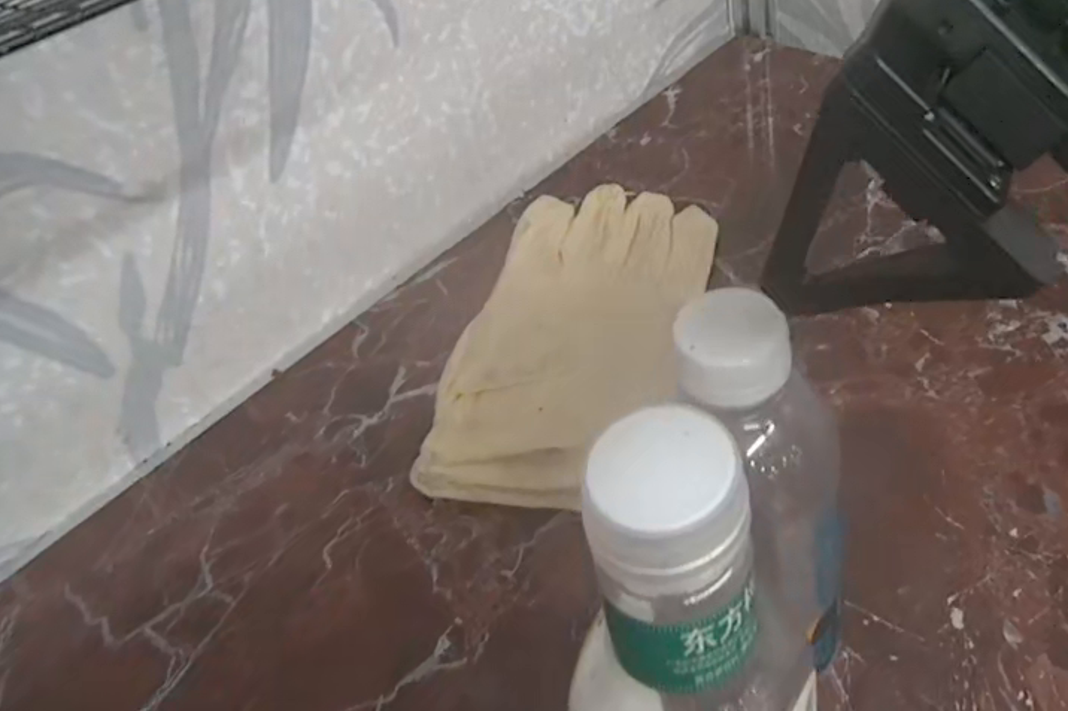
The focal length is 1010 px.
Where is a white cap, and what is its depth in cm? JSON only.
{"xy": [727, 333], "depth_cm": 33.6}
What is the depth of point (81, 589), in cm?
49.5
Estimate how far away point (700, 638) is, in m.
0.244
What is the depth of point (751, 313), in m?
0.344
